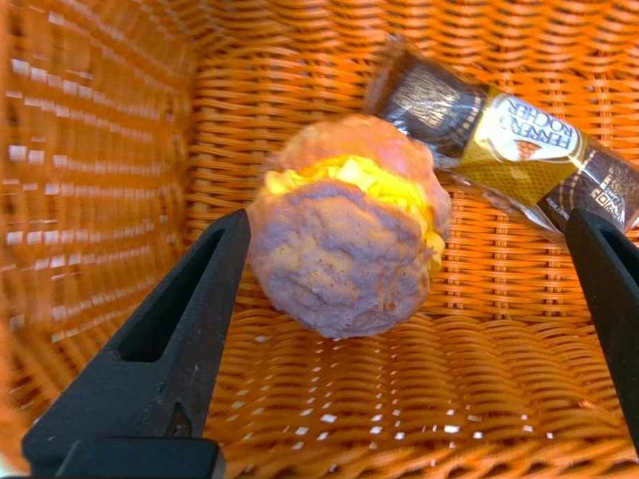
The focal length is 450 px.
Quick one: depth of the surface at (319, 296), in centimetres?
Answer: Around 15.5 cm.
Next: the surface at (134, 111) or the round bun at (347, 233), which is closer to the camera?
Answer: The nearer one is the round bun at (347, 233).
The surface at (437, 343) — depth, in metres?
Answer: About 0.183 m from the camera.
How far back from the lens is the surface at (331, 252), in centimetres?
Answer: Maybe 15.2 cm.
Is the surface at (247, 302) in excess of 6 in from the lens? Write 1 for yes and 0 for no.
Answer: 1
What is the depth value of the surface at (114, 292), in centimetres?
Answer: Around 17.9 cm.
